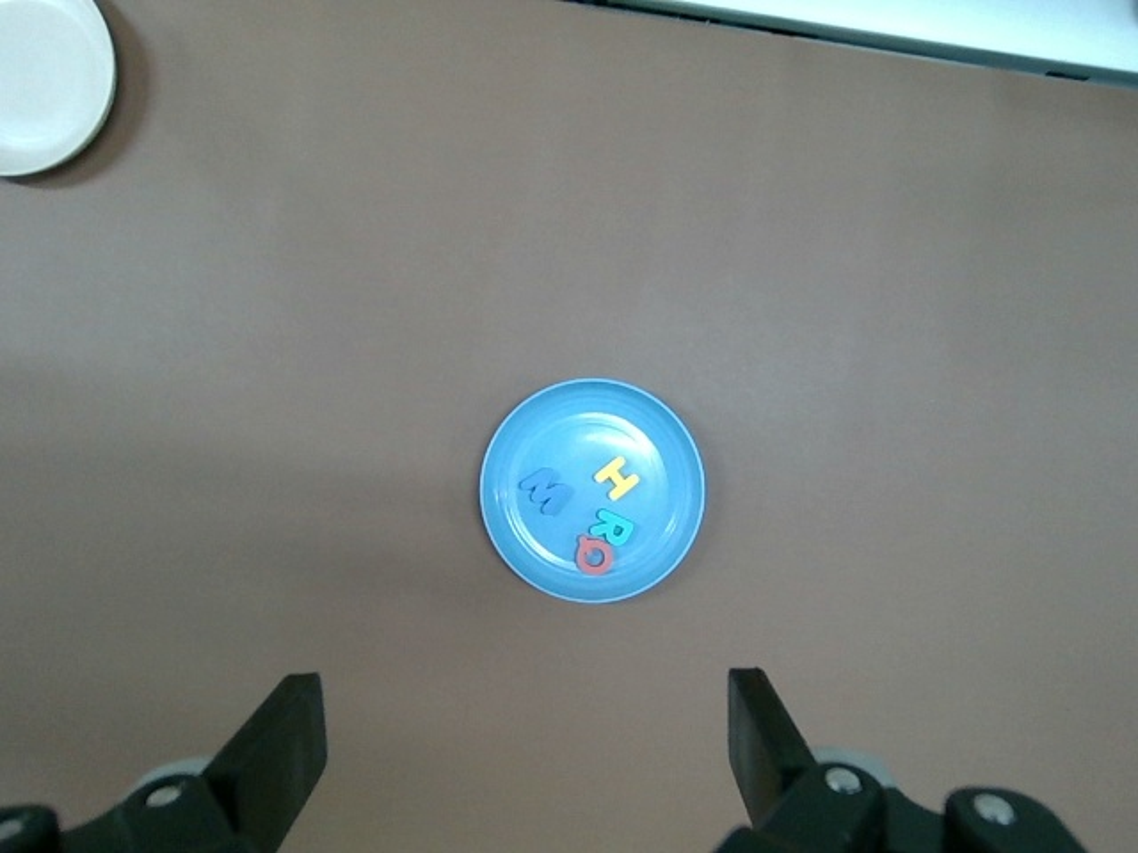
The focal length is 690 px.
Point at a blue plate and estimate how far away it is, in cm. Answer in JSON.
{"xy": [591, 466], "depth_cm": 61.7}
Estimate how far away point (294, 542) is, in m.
0.633
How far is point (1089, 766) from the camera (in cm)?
60.8
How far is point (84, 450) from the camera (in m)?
0.638
